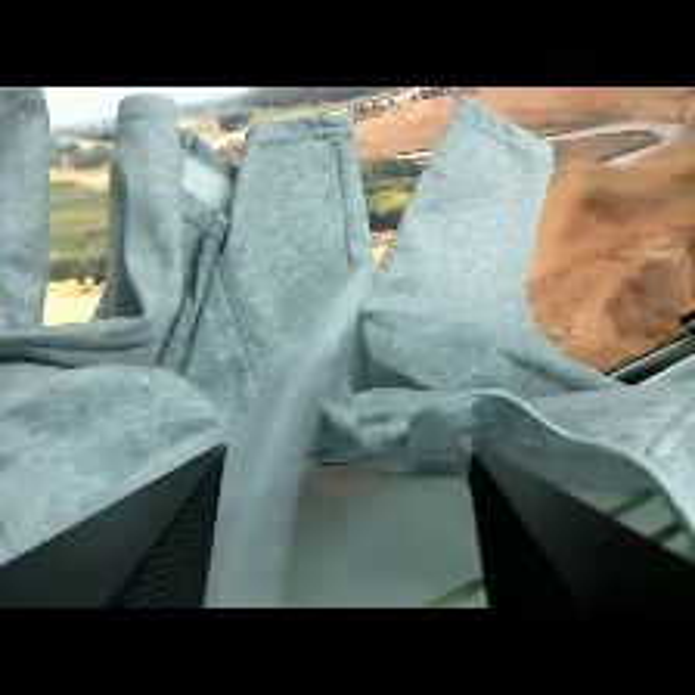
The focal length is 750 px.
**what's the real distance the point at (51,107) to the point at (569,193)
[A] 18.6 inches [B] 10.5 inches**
[A]

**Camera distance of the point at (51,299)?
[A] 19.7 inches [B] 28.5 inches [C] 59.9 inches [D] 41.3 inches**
[A]

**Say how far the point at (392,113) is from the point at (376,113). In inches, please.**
0.6 inches

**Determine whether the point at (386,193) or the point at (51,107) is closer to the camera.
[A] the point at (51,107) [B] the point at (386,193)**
[A]

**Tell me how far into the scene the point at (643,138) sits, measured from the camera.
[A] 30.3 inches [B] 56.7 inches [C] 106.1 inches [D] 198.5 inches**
[A]

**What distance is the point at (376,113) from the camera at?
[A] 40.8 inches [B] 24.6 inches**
[B]

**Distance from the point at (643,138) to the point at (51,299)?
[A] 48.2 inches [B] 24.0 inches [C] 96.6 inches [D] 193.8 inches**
[B]

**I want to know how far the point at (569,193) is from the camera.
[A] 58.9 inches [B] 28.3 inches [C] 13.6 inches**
[B]

